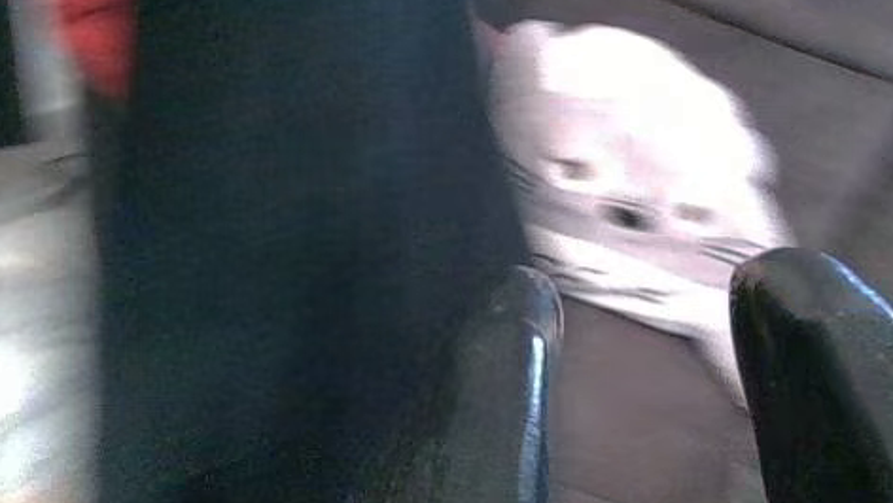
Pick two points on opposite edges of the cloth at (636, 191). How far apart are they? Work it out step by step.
Actual size ≈ 25.3 cm
Edges: (572, 295), (706, 80)
Size in pixels = √((706 - 572)² + (295 - 80)²) = 253 px
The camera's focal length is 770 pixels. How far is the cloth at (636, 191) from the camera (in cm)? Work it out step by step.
Distance = focal length · actual size / size in pixels = 770 · 25.3 / 253 = 77.0 cm
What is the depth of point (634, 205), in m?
0.749
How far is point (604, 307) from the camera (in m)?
0.762
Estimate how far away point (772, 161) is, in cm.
94.8
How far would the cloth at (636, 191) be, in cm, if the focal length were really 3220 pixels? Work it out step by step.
Distance = focal length · actual size / size in pixels = 3220 · 25.3 / 253 = 322.0 cm
